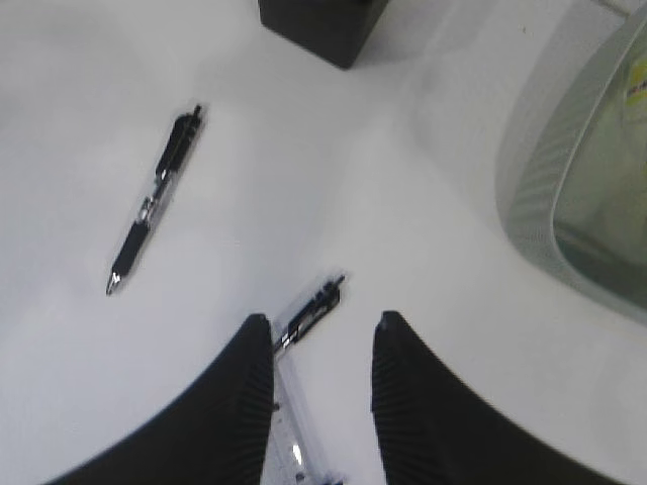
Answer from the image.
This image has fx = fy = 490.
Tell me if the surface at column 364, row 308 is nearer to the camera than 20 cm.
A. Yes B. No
B.

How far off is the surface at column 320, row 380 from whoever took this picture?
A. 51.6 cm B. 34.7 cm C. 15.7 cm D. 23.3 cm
B.

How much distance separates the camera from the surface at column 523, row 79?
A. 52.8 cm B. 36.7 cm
B.

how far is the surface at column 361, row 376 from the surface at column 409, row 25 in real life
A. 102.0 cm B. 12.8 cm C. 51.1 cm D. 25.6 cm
D.

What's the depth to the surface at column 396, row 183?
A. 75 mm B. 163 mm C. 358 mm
C.

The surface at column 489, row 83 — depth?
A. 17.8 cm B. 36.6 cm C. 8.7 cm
B.

